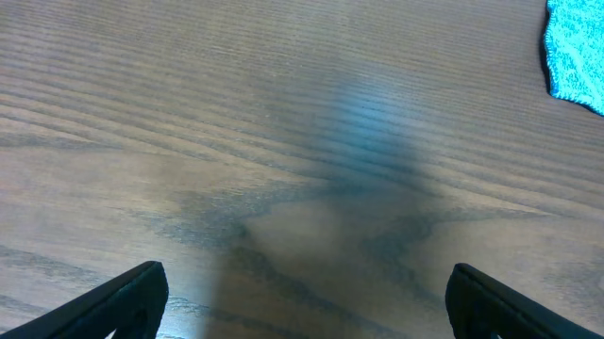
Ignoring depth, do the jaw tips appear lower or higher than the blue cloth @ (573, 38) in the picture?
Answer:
lower
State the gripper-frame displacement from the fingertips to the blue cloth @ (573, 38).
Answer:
right by 0.202 m, up by 0.061 m and forward by 0.178 m
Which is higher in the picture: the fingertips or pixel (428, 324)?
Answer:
the fingertips
